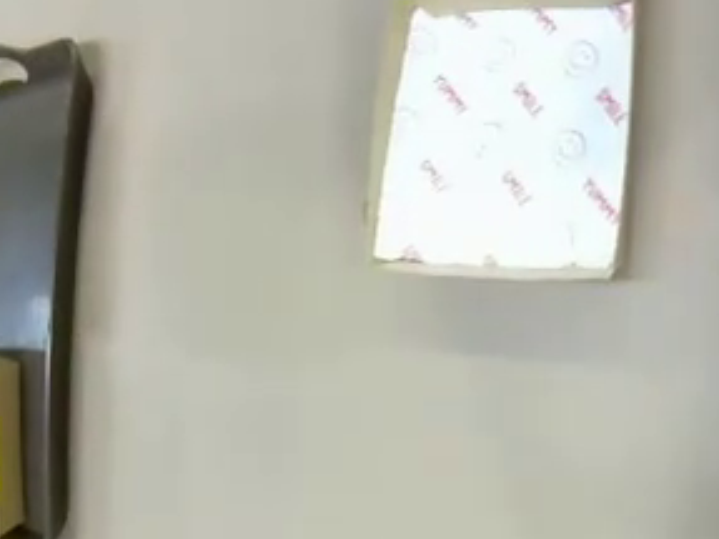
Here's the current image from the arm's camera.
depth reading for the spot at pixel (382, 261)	46.3 cm.
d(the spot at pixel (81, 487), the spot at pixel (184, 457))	12.1 cm.
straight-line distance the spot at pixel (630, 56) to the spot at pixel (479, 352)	15.7 cm.
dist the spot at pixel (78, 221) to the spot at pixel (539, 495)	40.2 cm.
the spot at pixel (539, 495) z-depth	40.7 cm.
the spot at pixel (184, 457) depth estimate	55.8 cm.
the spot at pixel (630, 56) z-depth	39.3 cm.
